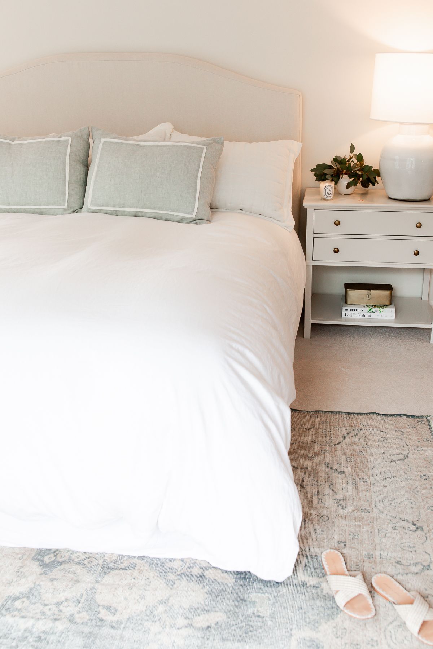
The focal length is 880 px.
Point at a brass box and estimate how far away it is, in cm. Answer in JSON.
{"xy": [368, 294], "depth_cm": 418.8}
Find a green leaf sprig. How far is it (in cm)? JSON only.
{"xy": [348, 169], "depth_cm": 411.8}
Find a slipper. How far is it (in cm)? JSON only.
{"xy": [347, 587], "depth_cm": 271.3}
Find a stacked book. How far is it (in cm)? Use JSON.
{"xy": [367, 311], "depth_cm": 417.8}
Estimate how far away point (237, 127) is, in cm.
427.3
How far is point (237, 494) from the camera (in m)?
2.651
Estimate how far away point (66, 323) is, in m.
2.718
